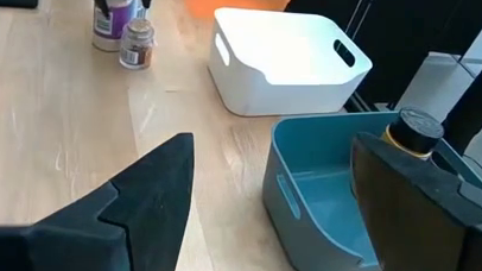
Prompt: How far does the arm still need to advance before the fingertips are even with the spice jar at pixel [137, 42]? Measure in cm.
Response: 37.5 cm.

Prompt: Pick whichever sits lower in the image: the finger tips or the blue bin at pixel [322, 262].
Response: The blue bin at pixel [322, 262].

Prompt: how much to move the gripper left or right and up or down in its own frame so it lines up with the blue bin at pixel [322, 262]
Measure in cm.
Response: Right 5.6 cm, down 18.4 cm.

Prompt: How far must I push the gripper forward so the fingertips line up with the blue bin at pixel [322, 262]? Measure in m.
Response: 0.138 m.

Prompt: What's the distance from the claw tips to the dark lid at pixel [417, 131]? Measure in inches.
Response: 11.5 in.

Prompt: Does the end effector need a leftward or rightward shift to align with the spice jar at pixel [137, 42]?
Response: Left.

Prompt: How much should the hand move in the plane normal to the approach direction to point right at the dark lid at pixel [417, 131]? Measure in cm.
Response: Right 15.6 cm, down 11.2 cm.

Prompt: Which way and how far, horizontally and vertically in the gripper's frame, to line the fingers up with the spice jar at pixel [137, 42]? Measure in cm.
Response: Left 13.7 cm, down 6.8 cm.

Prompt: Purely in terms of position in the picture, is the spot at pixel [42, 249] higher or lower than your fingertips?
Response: Lower.

